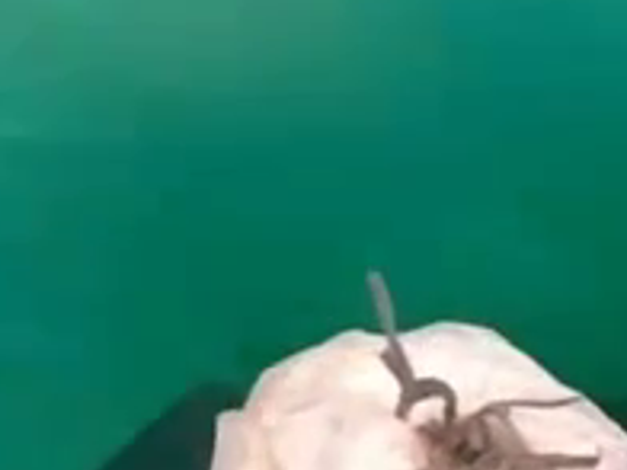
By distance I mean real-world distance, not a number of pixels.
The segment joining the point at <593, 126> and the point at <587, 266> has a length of 15 millimetres.
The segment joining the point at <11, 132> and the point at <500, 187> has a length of 55 millimetres.
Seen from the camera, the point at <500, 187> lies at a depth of 110 millimetres.
